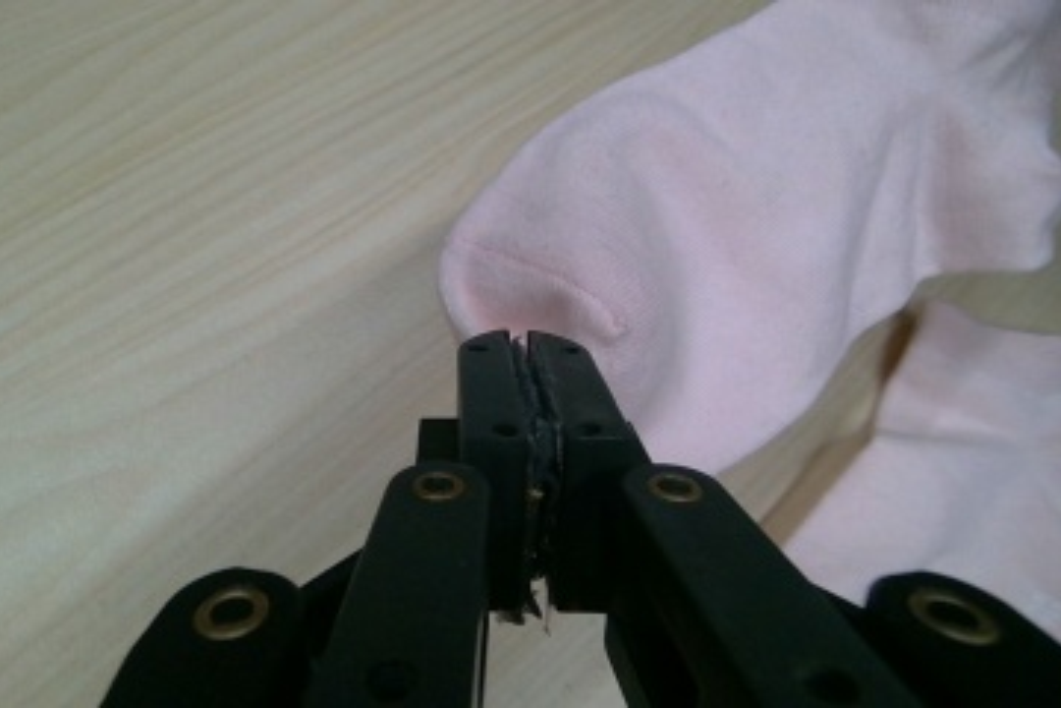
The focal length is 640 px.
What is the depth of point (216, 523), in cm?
15.9
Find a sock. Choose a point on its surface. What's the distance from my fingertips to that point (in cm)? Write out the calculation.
Where the fingertips would meet: at (517, 396), depth ≈ 11.4 cm
Sock: at (820, 163), depth ≈ 12.8 cm
Forward = object depth - fingertip depth = 12.8 - 11.4 = 1.4 cm
Right of the fingertips ≈ 6.2 cm
Down from the fingertips ≈ -4.6 cm
Distance = √(forward² + right² + down²) = √(1.4² + 6.2² + (-4.6)²) = 7.8 cm
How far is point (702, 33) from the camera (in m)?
0.253
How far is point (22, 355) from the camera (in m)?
0.169
